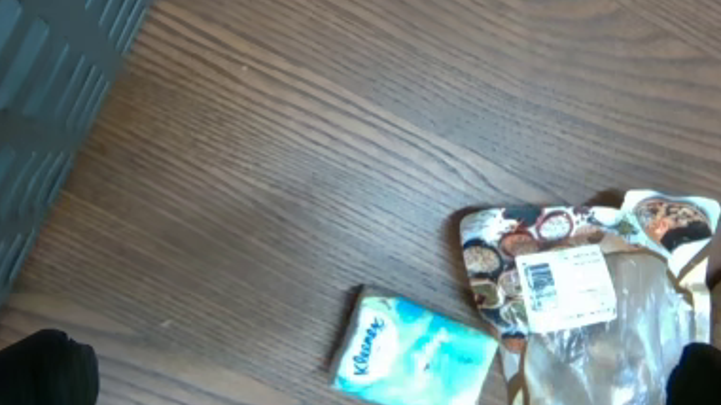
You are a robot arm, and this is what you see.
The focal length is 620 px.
Q: Which one's further back, the point at 602,324 or the point at 46,146?
A: point at 602,324
Q: Please compute the straight-line distance between the point at 528,339 and the point at 46,146. In cm, please. Roughly is fine. Digits only.
A: 25
Q: What's the depth to the point at 233,224, in cm? Roughly is fine. Digits only.
A: 33
Q: From where this photo was taken, how far away is the point at 481,364, in cm? Roughly is fine. Digits only.
A: 32
Q: What's the range from the camera to the point at 106,148, in cm? Roughly is fine. Digits only.
A: 32
Q: How far off is the point at 239,241 from whoever took this picture, in cm? Roughly is fine. Digits only.
A: 33
Q: How far from the camera would you say the point at 528,339 is, in cm? Roughly is fine. Digits only.
A: 33
Q: So how far is the point at 239,241 from the point at 106,148, in cm? Roughly is fine. Digits only.
A: 8
